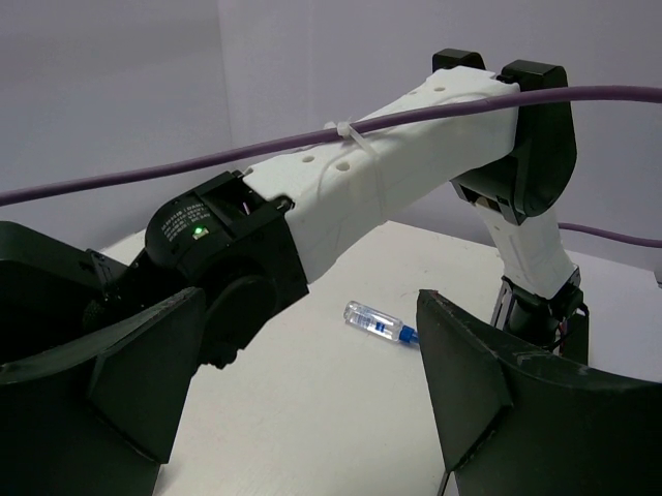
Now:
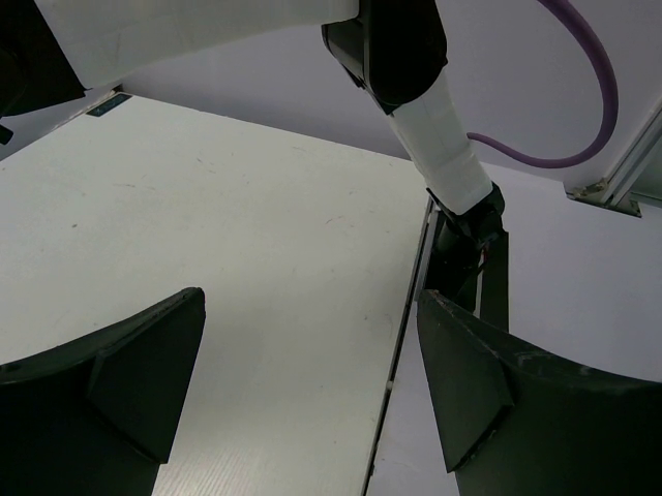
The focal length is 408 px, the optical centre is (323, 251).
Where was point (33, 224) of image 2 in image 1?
hidden
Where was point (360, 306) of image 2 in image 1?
hidden
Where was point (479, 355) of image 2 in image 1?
on the gripper
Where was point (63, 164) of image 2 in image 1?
hidden
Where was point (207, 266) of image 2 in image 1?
[290, 325]
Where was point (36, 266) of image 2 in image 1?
hidden
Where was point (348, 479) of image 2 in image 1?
out of view
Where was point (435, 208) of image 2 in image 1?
[509, 291]
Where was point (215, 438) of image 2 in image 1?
[282, 477]
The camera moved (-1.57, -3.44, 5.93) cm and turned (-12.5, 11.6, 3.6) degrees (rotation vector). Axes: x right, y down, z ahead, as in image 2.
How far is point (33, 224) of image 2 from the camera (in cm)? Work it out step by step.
In image 1: hidden, so can't triangulate
Depth ≈ 57.6 cm
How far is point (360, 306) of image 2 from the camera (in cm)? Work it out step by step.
In image 1: hidden, so can't triangulate
Depth ≈ 52.5 cm
